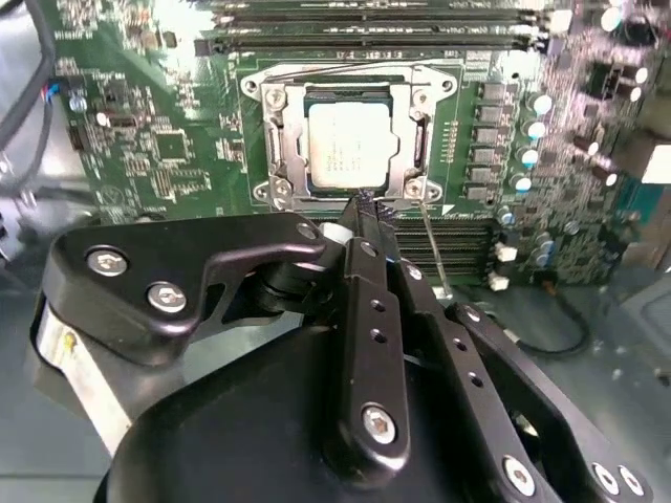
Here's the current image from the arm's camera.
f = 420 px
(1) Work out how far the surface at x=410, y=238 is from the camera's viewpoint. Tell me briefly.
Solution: The camera sees the surface at x=410, y=238 at a depth of 240 millimeters.
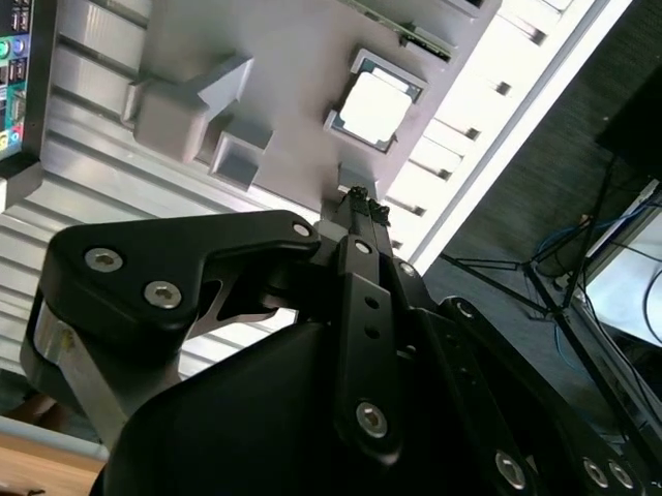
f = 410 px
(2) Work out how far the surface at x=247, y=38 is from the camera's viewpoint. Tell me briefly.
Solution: The camera sees the surface at x=247, y=38 at a depth of 295 millimeters.
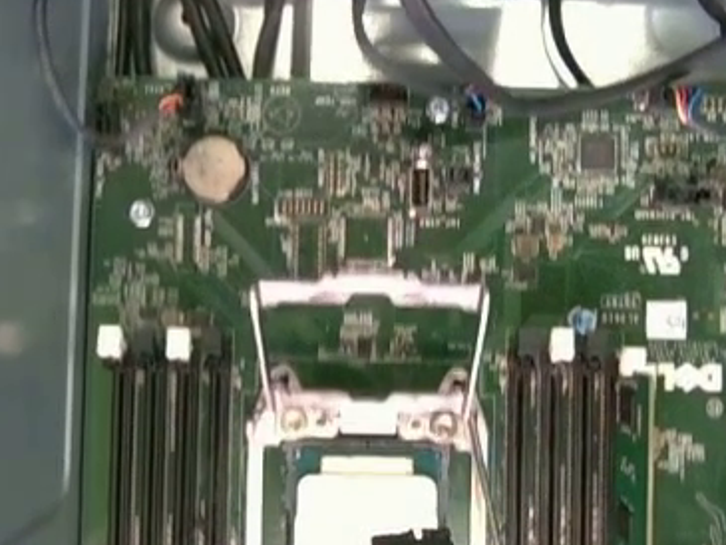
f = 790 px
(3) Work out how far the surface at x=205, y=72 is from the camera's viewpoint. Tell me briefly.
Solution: The camera sees the surface at x=205, y=72 at a depth of 266 millimeters.
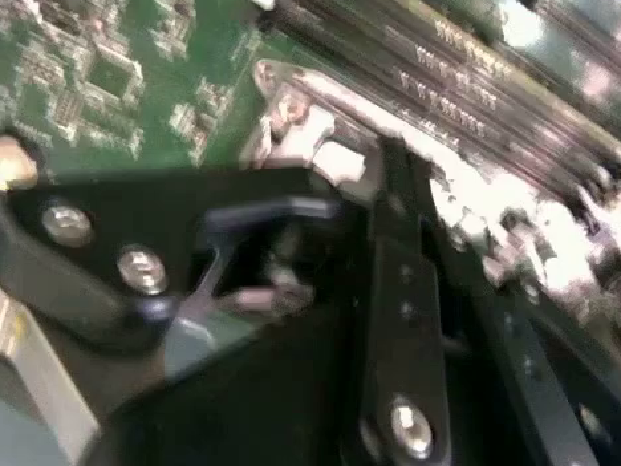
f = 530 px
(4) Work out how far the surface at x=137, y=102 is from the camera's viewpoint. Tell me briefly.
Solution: The camera sees the surface at x=137, y=102 at a depth of 189 millimeters.
